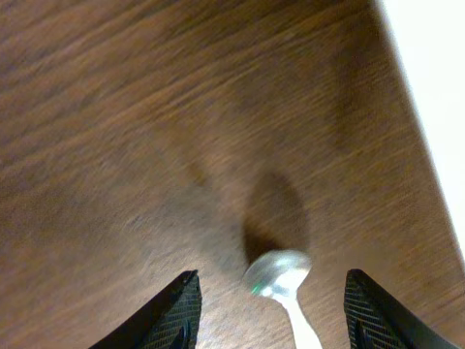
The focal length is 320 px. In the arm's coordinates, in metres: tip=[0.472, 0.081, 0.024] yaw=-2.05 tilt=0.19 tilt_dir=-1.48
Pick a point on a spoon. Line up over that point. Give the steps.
Spoon: pixel (275, 275)
Spot straight below the gripper: (260, 232)
Gap right in the image ~ 0.006 m
Gap up in the image ~ -0.020 m
Image right, in the arm's axes = (cos(yaw), sin(yaw)) = (cos(-2.05), sin(-2.05)) = (-0.461, -0.887)
Image up, in the arm's axes = (-sin(yaw), cos(yaw)) = (0.887, -0.461)
Move = gap right * image right + gap up * image up = 0.006 * (-0.461, -0.887) + (-0.020) * (0.887, -0.461) = (-0.021, 0.004) m
Goal = tip + move = (0.472, 0.081) + (-0.021, 0.004) = (0.451, 0.085) m
Distance to move = sqrt((-0.021)**2 + 0.004**2) = 0.021 m
Lined up before moving (within 0.02 m)? 0.021 >= 0.02, so no
